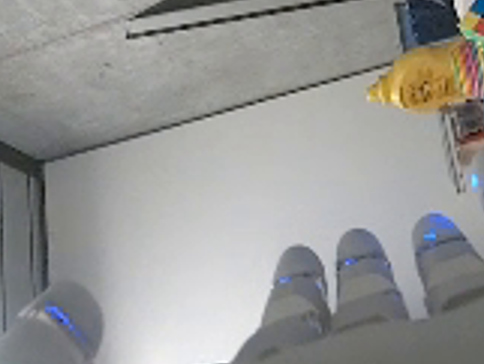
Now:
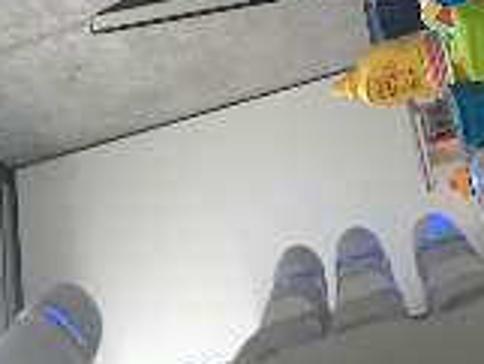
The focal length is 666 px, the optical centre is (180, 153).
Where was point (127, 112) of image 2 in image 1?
[154, 109]
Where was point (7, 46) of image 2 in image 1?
[38, 43]
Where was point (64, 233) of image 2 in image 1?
[91, 227]
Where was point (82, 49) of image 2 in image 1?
[112, 47]
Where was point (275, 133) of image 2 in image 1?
[301, 131]
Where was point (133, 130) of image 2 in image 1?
[160, 126]
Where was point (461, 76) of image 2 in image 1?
out of view
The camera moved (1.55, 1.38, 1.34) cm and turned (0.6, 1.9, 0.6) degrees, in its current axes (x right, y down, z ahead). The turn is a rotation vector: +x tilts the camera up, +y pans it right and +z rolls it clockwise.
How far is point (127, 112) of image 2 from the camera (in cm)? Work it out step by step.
Match in image 1: (154, 109)
Lens distortion: small
With the camera's turn undone = (154, 109) rotated by (-0.6, -1.9, -0.6) degrees = (131, 116)
Parallax in x = 131 − 127 = 4 px, too small to triangulate
Estimated depth ≈ 243.4 cm
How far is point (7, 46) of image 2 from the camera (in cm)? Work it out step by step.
Match in image 1: (38, 43)
Lens distortion: small, but non-square pixels can throw off triangulation
Estimated depth ≈ 191.4 cm
